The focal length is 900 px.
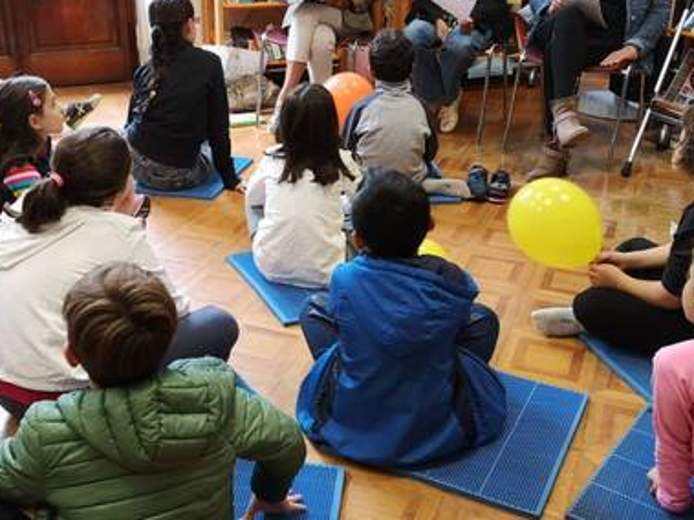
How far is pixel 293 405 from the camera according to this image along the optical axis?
8.29 ft

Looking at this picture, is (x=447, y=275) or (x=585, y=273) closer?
(x=447, y=275)

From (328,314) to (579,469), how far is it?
745 mm

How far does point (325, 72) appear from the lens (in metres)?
4.87

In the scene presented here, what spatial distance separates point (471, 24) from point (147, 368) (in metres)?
3.57

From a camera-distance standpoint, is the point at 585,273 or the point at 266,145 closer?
the point at 585,273

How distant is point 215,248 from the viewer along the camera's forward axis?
3.50 metres

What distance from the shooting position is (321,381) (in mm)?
2357

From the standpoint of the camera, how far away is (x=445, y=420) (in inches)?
89.6

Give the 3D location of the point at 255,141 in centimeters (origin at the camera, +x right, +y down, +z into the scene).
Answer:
(-49, -63, 474)

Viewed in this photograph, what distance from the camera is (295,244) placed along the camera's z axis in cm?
305

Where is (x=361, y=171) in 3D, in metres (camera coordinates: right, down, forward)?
(0.06, -0.36, 3.66)

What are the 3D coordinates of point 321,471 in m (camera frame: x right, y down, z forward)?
(-0.06, 0.52, 2.24)

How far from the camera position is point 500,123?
5129mm

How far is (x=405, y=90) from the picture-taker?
368 cm

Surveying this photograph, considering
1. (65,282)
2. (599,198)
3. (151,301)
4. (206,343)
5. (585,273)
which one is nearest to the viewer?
(151,301)

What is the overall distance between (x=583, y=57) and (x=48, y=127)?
8.59 ft

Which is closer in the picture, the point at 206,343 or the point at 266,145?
the point at 206,343

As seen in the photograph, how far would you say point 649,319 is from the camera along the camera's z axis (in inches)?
106

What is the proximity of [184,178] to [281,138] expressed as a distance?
43.3 inches

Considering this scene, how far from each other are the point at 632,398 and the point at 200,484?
1.49m

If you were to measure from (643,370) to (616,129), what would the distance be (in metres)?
2.00

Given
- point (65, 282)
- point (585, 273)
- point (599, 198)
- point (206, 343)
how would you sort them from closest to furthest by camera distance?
1. point (65, 282)
2. point (206, 343)
3. point (585, 273)
4. point (599, 198)
